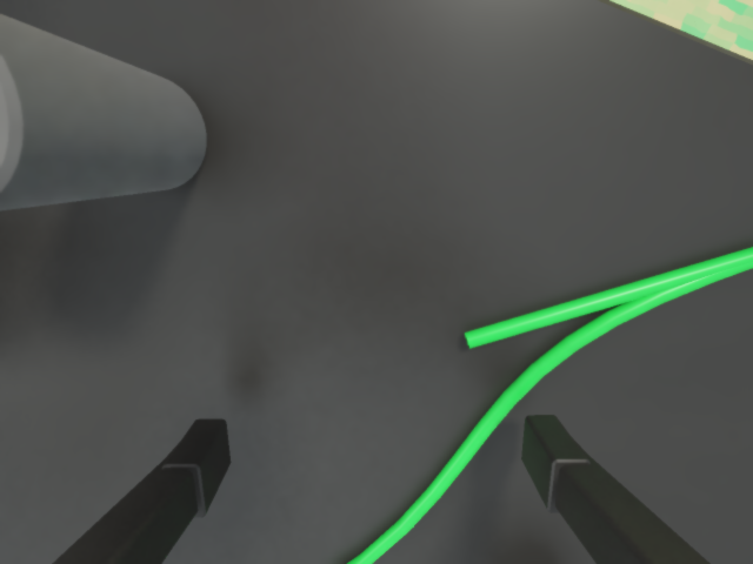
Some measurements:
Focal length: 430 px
Q1. Where's the cylinder near (87, 123) relative to the claw, left or right?
A1. left

Q2. What's the spacing between the jaw tips and the spot at pixel (25, 302) (centimetres)? Roughly is fine. Just the number.
A2. 12

Q3. fingers to the spot at pixel (445, 140) how far
Give it in centimetres. Roughly is fine. Just the number.
A3. 9

Q4. Gripper aimed at the spot at pixel (597, 227), within 4.4 centimetres?
A4. nope

